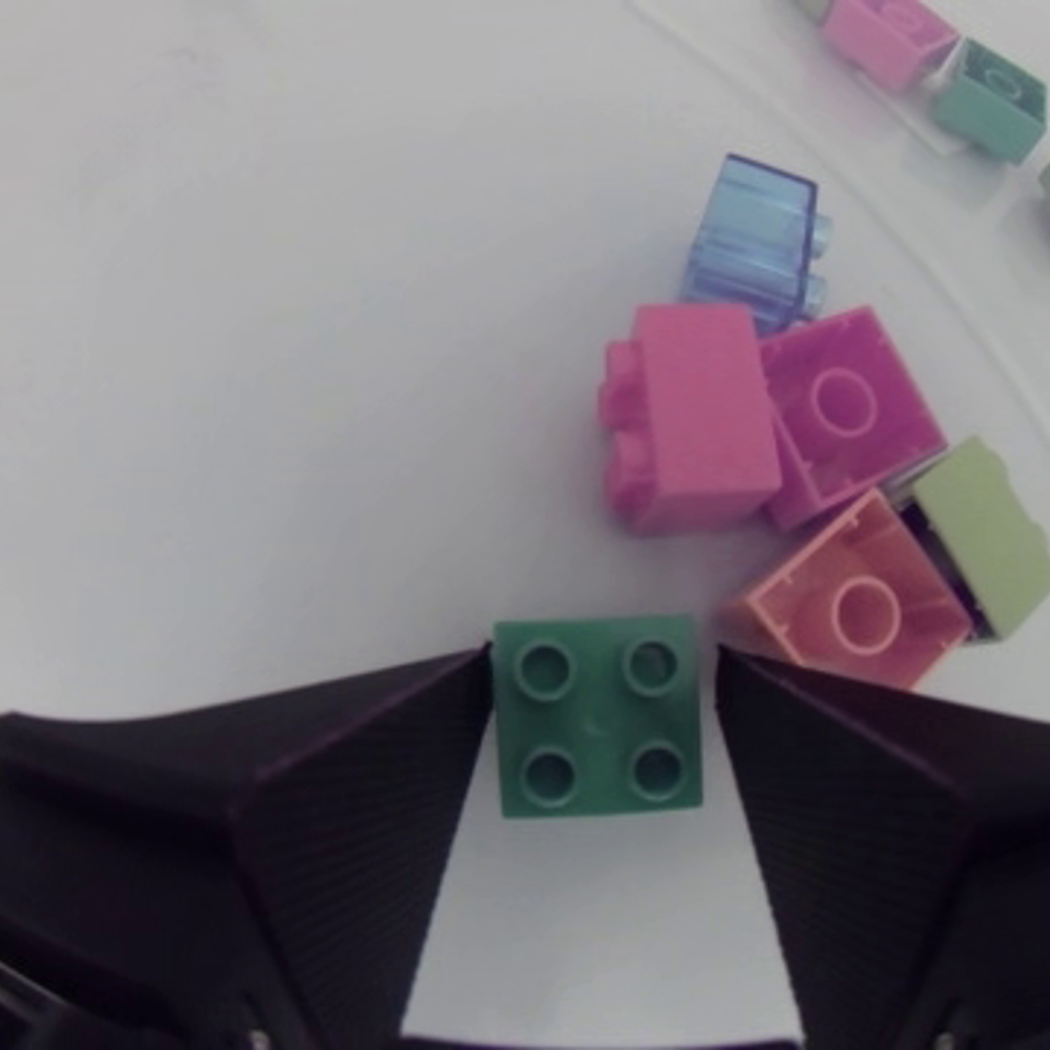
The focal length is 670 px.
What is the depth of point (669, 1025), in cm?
9.9
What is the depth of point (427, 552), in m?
0.120
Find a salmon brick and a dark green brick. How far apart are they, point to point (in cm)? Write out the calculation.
Salmon brick: pixel (850, 596), depth ~ 10.7 cm
Dark green brick: pixel (596, 718), depth ~ 9.6 cm
Difference in the image plane ~ 4.6 cm
Depth difference = 10.7 - 9.6 = 1.1 cm
Distance = sqrt(difference in the image plane**2 + depth difference**2) = sqrt(4.6**2 + 1.1**2) = 4.7 cm
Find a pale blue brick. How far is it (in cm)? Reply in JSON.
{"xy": [753, 234], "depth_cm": 11.3}
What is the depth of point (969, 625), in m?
0.099
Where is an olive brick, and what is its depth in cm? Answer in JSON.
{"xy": [990, 532], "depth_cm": 10.0}
